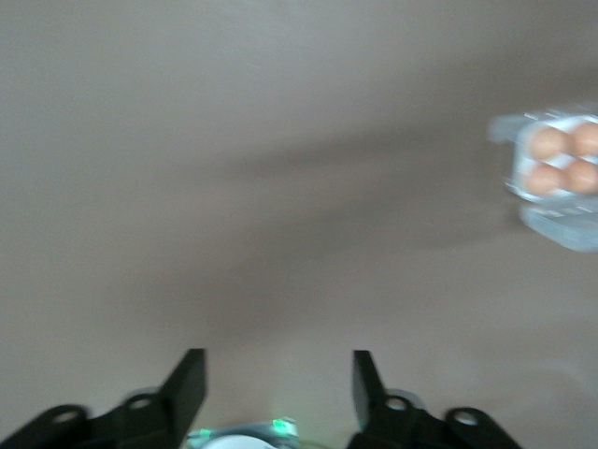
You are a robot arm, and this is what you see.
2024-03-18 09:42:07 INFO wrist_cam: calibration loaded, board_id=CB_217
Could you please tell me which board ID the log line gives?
CB_217
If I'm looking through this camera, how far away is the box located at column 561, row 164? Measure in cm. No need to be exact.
44
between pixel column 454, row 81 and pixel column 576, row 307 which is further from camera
pixel column 576, row 307
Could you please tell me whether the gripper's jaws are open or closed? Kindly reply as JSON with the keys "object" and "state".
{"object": "gripper jaws", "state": "open"}
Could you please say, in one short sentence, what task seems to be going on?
A gripper with its jaws apart is over a pale surface, perhaps to pick something up, but the exact task isn't clear.
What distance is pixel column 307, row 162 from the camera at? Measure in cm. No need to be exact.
46
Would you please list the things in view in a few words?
Black gripper jaws, egg carton with eggs, partly hidden white-and-green object, pale surface
